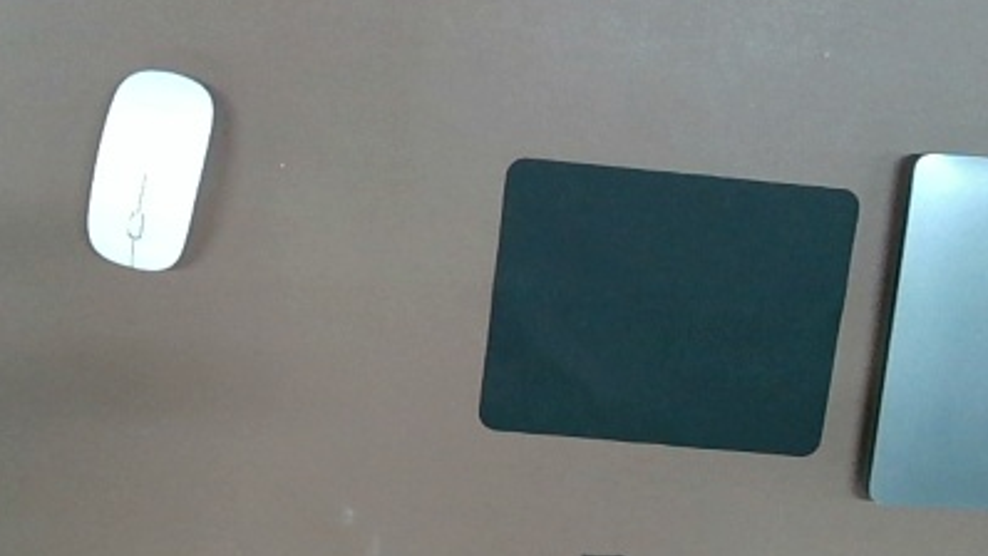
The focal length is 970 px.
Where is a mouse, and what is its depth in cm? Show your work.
Position in the image: (150, 160)
Edge pixels: (125, 267), (171, 74)
Size in the image = √((171 − 125)² + (267 − 74)²) = 198 px
True size ≈ 11.1 cm
Distance from the camera = focal length × true size / size in the image = 970 × 11.1 / 198 = 54.4 cm
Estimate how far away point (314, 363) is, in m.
0.57
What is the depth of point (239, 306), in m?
0.56
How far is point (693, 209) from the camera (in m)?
0.56
